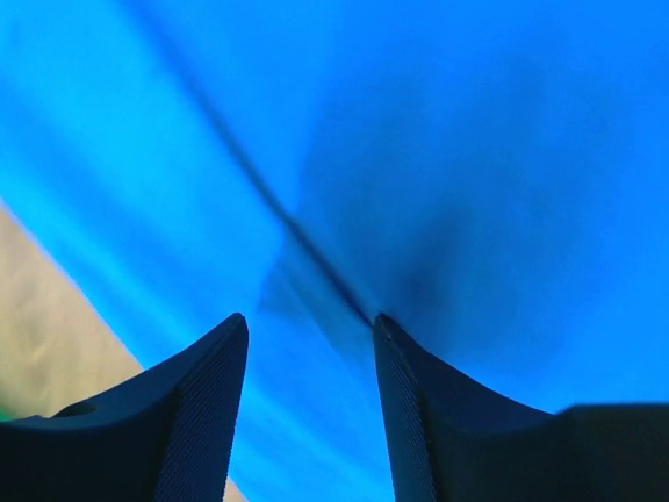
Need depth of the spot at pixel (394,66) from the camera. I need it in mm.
It's about 111 millimetres away.
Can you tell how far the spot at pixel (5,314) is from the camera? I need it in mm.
The camera is 228 millimetres from the spot at pixel (5,314).
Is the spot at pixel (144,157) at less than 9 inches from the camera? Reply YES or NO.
YES.
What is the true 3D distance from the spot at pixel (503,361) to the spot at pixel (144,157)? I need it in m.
Just about 0.132 metres.
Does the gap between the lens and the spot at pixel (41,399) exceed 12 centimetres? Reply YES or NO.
YES.
